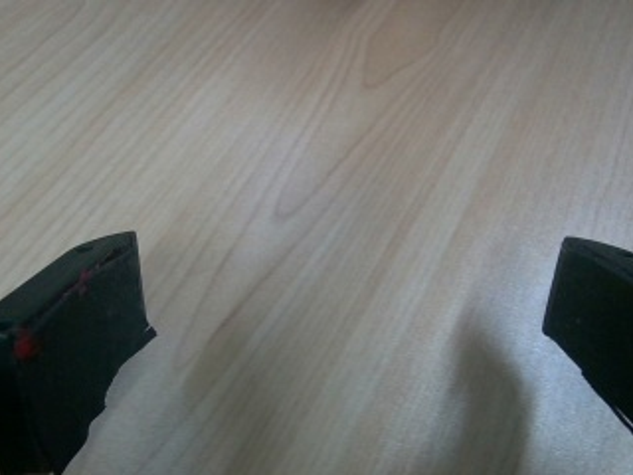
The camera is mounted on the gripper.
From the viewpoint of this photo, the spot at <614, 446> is 0.100 m away.
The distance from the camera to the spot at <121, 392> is 0.109 m.
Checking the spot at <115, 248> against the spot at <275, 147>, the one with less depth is the spot at <115, 248>.
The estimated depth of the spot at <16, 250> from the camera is 0.128 m.
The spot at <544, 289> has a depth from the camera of 0.117 m.
